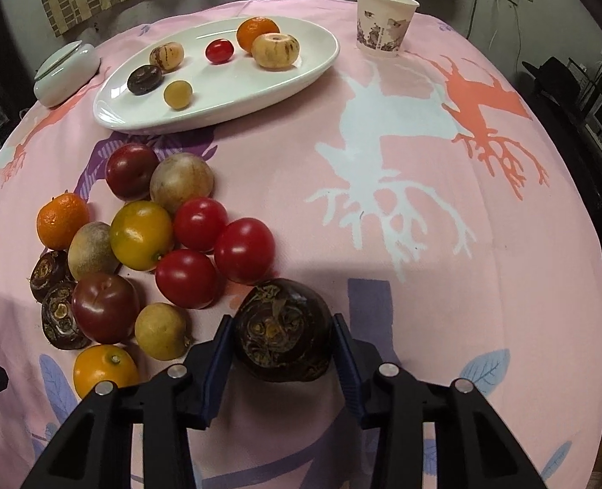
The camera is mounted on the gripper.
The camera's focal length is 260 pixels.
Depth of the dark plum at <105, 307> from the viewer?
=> around 9.8 cm
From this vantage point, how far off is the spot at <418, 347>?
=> around 12.0 cm
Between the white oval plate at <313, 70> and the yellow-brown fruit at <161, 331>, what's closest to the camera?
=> the yellow-brown fruit
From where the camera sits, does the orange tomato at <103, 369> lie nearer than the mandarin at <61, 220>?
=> yes
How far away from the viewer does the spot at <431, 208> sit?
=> around 15.2 cm
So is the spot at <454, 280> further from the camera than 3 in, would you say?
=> yes
